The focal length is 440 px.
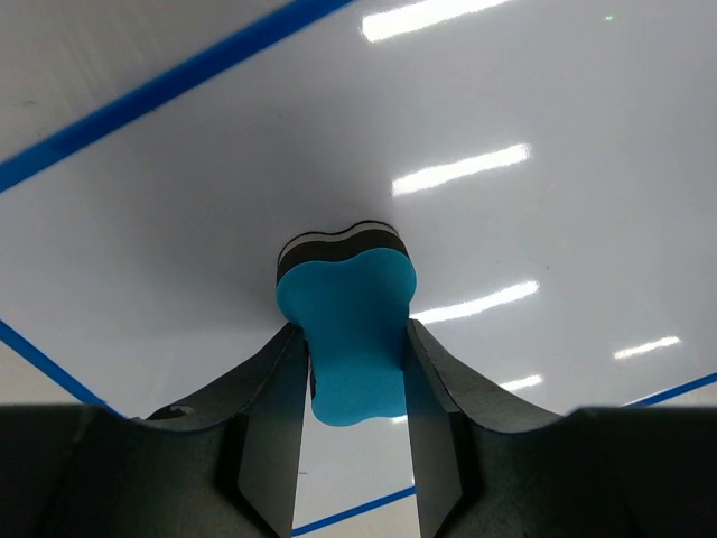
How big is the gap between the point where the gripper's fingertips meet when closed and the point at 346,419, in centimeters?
3.2

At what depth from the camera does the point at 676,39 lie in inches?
4.79

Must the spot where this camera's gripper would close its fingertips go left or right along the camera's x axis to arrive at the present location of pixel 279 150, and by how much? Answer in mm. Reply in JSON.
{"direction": "left", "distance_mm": 22}

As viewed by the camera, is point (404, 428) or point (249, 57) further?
point (404, 428)

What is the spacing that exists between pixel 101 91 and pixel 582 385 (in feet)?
0.706

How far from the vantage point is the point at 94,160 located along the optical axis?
120 mm

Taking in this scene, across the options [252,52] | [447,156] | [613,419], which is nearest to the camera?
[613,419]

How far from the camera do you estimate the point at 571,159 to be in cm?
13.8

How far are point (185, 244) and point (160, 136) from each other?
34 mm

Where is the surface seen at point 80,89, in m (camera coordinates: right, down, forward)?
(-0.071, -0.047, 0.110)

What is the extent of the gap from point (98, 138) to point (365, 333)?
0.093 metres

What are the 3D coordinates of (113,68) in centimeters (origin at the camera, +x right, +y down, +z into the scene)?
(-6.2, -5.2, 10.9)

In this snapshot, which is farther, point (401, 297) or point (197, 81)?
point (401, 297)

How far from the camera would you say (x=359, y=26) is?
0.110 m

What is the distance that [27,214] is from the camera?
0.413 ft

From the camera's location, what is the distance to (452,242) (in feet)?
0.490

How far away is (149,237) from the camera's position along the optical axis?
134mm

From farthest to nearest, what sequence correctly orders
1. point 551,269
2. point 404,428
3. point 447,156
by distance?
1. point 404,428
2. point 551,269
3. point 447,156

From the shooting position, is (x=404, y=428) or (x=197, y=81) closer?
(x=197, y=81)

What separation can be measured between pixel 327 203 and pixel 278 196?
0.59 inches

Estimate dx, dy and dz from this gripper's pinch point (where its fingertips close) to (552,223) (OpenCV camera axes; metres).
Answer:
(0.067, -0.035, 0.001)

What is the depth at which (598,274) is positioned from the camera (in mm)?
165

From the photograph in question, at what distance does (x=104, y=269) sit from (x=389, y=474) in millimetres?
165

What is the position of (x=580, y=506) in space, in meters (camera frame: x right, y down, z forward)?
(0.018, 0.019, 0.035)

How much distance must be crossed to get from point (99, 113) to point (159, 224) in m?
0.033

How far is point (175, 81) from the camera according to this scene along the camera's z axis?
0.112 m

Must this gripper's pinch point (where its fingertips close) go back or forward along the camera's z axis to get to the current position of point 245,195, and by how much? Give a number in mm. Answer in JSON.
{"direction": "back", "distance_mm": 19}
